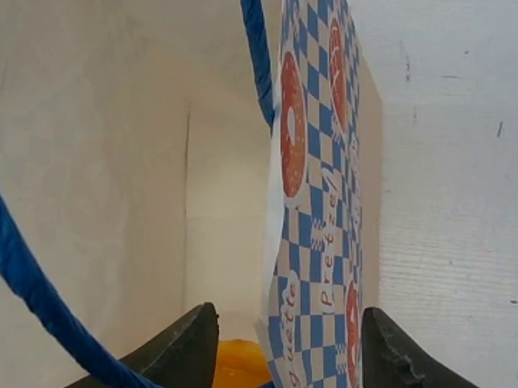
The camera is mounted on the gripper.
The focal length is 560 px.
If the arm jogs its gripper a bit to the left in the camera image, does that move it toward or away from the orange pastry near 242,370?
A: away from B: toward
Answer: B: toward
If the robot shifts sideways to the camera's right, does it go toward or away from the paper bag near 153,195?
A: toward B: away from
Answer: B: away from
